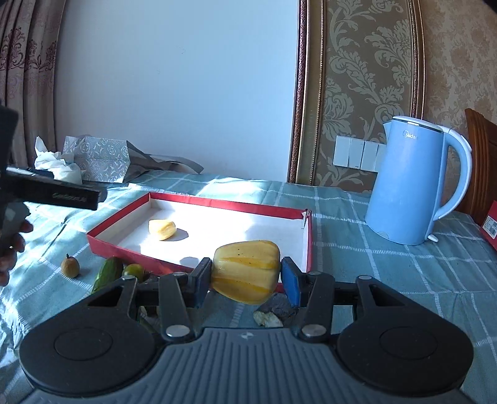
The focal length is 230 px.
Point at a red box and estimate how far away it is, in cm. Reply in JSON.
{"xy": [207, 223], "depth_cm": 39.9}
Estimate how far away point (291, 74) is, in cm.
63.4
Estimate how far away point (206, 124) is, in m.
0.76
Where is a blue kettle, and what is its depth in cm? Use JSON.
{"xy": [404, 208], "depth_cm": 35.4}
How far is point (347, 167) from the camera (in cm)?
64.3
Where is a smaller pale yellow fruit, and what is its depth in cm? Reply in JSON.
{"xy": [161, 229], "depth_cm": 33.8}
